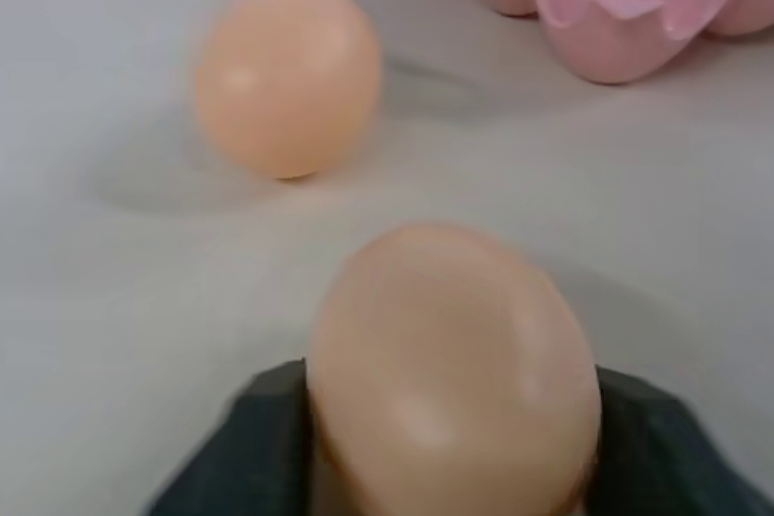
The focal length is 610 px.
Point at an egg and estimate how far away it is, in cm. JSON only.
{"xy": [452, 388], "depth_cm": 7.8}
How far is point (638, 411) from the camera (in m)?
0.078
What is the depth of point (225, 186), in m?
0.147
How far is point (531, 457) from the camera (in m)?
0.075
